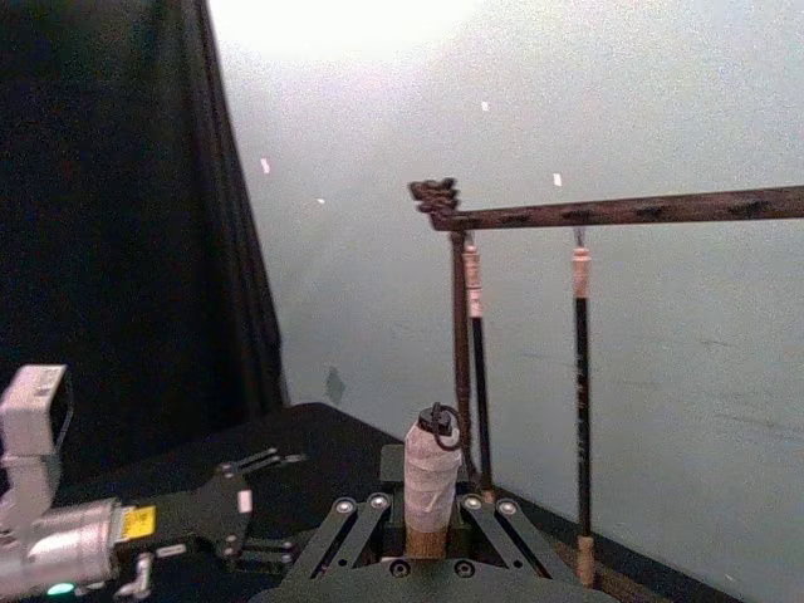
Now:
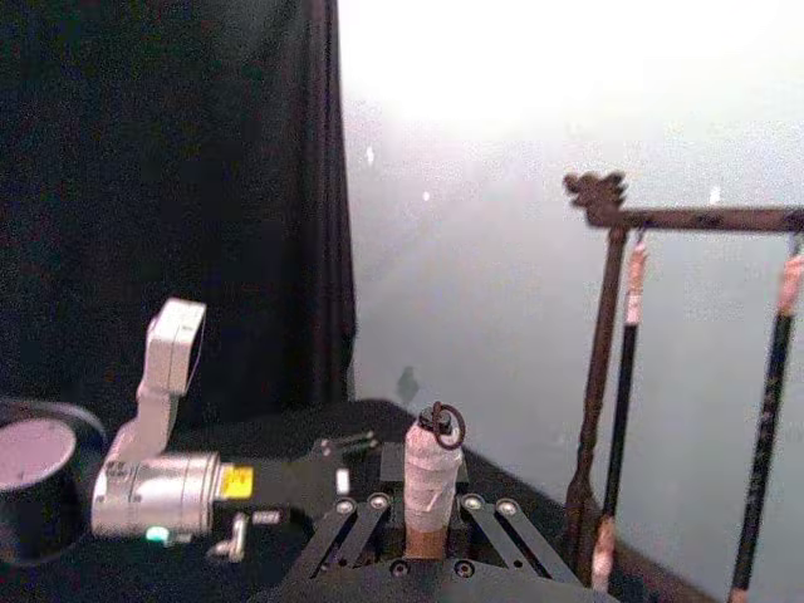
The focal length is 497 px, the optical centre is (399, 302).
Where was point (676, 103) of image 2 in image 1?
[515, 97]
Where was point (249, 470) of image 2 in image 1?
[150, 508]
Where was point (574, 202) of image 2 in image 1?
[420, 209]
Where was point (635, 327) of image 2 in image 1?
[479, 319]
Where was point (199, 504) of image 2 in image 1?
[99, 552]
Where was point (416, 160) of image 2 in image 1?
[306, 166]
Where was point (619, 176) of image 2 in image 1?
[450, 182]
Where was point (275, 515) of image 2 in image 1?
[181, 547]
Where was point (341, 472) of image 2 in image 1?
[243, 494]
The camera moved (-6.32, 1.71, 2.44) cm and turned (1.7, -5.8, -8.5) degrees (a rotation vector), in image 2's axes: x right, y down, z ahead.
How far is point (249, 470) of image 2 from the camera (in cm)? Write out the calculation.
In image 1: (150, 508)
Lens distortion: small
With the camera's turn undone = (150, 508) rotated by (-1.7, 5.8, 8.5) degrees = (180, 481)
Parallax in x = 180 - 249 = -69 px
Pixels from centre = 180 - 399 = -219 px
Depth = (focal length · move right - pixels from centre · move ahead) / parallax = (497 · (-6.32) - (-219) · 2.44) / (-69) = (-3141.04 - (-534.36)) / (-69) = -2606.68 / (-69) = 37.8 cm
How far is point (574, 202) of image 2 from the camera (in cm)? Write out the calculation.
In image 1: (420, 209)
Lens distortion: small
With the camera's turn undone = (420, 209) rotated by (-1.7, 5.8, 8.5) degrees = (483, 231)
Parallax in x = 483 - 574 = -91 px
Pixels from centre = 483 - 399 = 84 px
Depth = (focal length · move right - pixels from centre · move ahead) / parallax = (497 · (-6.32) - 84 · 2.44) / (-91) = (-3141.04 - 204.96) / (-91) = -3346 / (-91) = 36.8 cm
